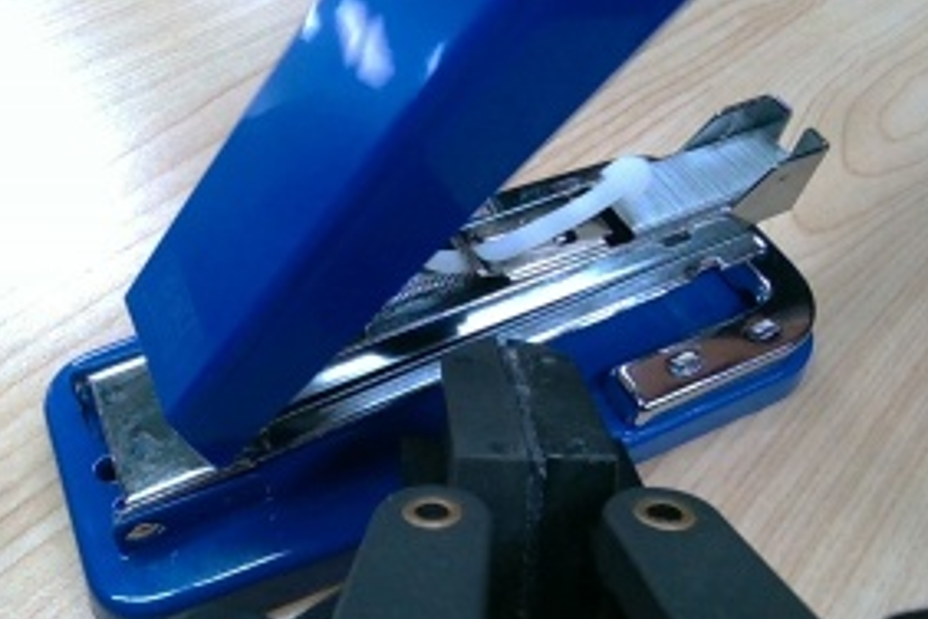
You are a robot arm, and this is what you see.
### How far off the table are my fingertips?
About 1.6 cm

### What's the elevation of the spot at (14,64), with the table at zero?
About 0.0 cm

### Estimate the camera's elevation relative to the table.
About 10.9 cm

